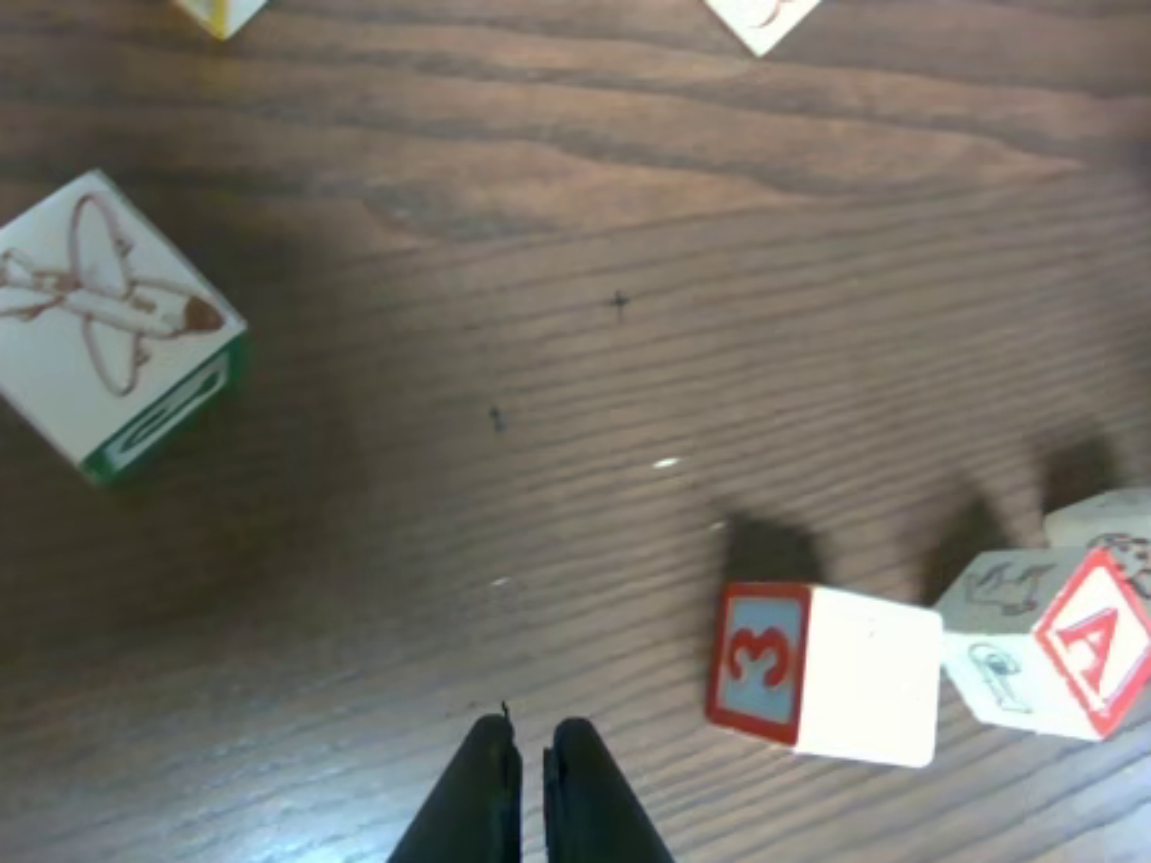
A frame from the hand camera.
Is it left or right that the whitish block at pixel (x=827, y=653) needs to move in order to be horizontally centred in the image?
Left.
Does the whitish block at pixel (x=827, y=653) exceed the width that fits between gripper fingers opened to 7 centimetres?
Nope.
